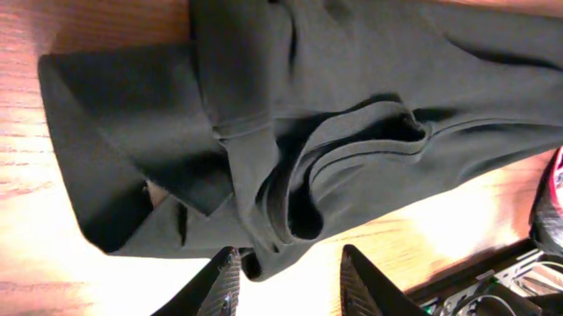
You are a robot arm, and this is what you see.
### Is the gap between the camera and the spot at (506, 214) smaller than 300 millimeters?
Nope

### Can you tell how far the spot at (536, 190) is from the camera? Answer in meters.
0.472 meters

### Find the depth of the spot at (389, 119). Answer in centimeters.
22.9 centimeters

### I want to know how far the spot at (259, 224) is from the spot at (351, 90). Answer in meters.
0.112 meters

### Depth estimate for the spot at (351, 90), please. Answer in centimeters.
20.1 centimeters

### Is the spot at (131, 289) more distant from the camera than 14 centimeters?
Yep

